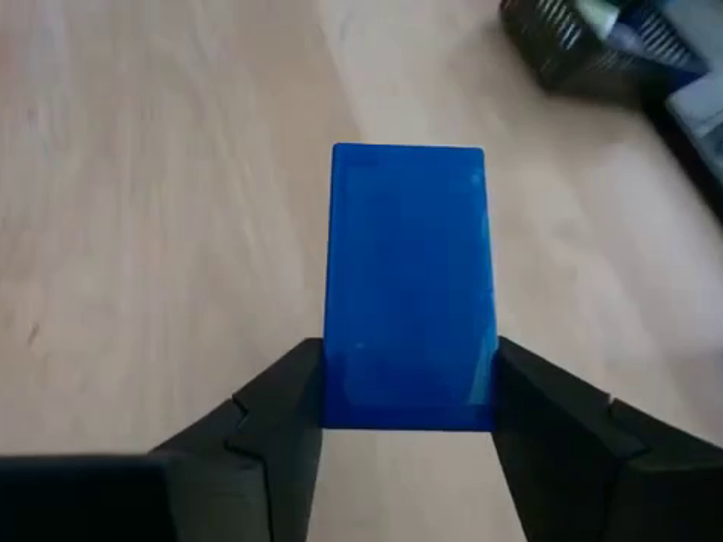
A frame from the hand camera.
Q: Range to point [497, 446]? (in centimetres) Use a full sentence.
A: Point [497, 446] appears at a camera distance of 10 cm.
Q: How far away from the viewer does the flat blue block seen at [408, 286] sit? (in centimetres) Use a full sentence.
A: The picture puts the flat blue block seen at [408, 286] at a depth of 10 cm.
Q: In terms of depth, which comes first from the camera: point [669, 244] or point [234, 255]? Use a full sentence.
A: Out of point [669, 244] and point [234, 255], closest to the camera is point [234, 255].
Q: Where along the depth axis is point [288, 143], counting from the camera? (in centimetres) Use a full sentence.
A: Relative to the camera, point [288, 143] sits at a depth of 21 cm.
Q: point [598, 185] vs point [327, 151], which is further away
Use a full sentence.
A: Ranking point [598, 185] and point [327, 151] by depth, the farther comes out as point [598, 185].
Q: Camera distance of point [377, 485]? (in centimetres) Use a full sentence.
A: The estimated depth of point [377, 485] from the camera is 15 cm.
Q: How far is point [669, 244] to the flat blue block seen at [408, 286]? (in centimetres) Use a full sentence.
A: From point [669, 244] to the flat blue block seen at [408, 286] it is 29 cm.
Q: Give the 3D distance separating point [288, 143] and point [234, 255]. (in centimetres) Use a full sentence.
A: The Euclidean distance from point [288, 143] to point [234, 255] measures 6 cm.
